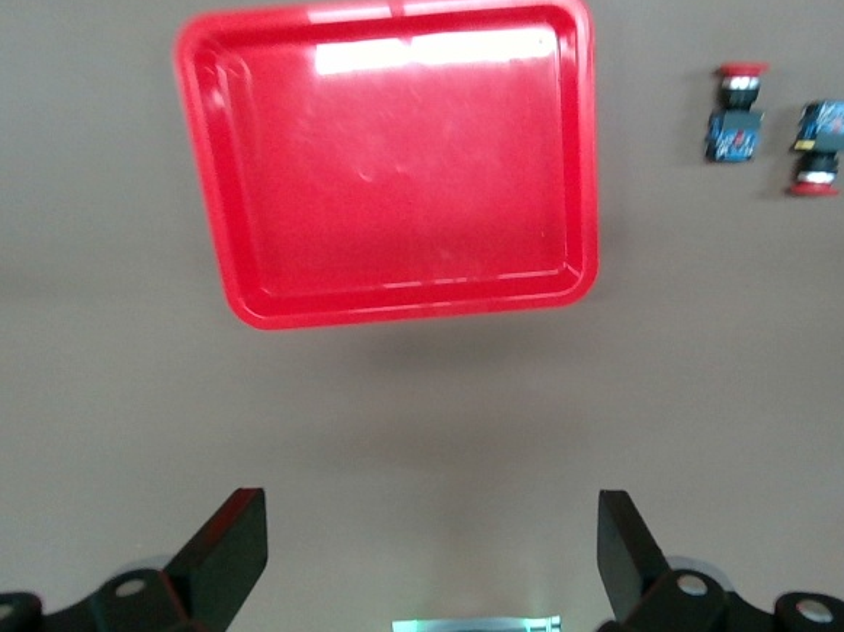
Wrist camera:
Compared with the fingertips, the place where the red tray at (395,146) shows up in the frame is higher.
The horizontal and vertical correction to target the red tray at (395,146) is 5.5 centimeters to the left and 15.9 centimeters up.
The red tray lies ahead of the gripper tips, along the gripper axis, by 34.5 centimeters.
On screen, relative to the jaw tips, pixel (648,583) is lower.
